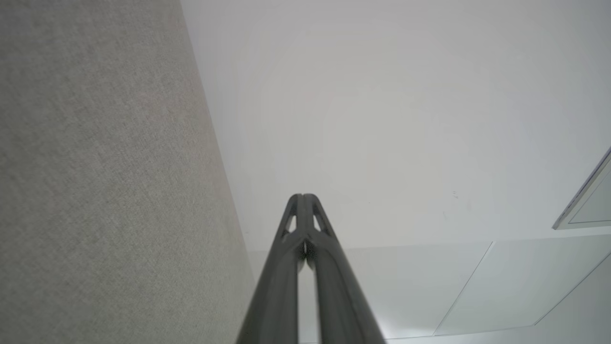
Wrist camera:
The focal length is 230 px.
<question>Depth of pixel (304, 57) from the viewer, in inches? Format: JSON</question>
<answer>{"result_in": 18.7}</answer>
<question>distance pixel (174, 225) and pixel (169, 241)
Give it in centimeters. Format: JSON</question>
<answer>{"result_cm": 1.6}</answer>
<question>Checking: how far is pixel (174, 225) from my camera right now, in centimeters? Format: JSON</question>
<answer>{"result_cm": 23.8}</answer>
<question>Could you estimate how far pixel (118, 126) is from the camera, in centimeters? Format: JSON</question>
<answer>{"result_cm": 17.4}</answer>
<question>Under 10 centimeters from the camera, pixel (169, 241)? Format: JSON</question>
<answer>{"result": false}</answer>
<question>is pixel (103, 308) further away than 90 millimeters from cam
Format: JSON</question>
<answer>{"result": true}</answer>
